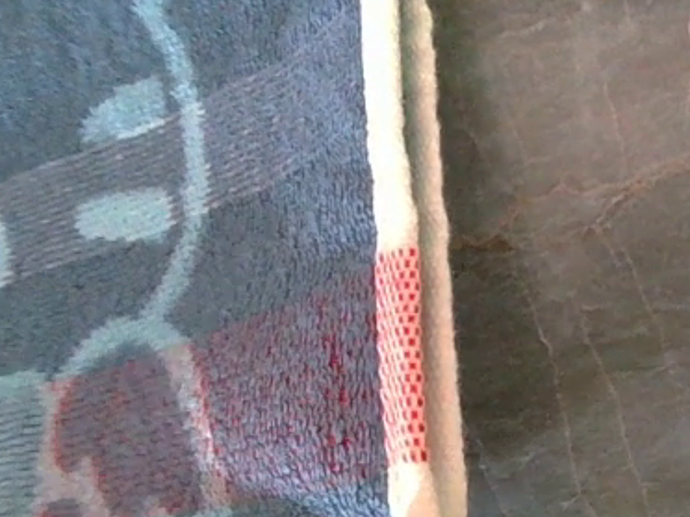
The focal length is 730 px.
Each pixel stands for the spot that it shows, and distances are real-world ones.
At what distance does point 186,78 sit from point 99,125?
22 millimetres

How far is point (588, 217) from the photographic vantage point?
4.87 inches

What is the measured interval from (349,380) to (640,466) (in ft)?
0.175

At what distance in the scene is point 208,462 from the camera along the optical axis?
135 millimetres

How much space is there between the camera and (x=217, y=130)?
0.141 meters

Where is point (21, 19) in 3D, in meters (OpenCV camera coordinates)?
(-0.066, -0.049, 0.163)

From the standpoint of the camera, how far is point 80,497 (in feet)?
0.486

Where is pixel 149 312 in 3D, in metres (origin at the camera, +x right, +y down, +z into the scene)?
(-0.037, 0.011, 0.145)

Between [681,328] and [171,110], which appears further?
[171,110]

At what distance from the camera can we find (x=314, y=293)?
12.9 cm

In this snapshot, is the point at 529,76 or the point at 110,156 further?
the point at 110,156

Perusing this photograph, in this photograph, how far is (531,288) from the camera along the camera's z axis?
0.419ft

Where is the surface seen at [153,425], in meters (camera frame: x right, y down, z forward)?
(-0.037, 0.032, 0.142)

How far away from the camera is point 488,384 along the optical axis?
13.1cm

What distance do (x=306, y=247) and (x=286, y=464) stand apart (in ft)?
0.126

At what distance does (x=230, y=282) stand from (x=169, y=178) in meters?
0.024

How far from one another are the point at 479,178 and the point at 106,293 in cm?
7.7

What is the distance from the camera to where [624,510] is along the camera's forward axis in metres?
0.121

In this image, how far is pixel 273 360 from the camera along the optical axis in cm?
13.1

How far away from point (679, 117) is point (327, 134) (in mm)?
60
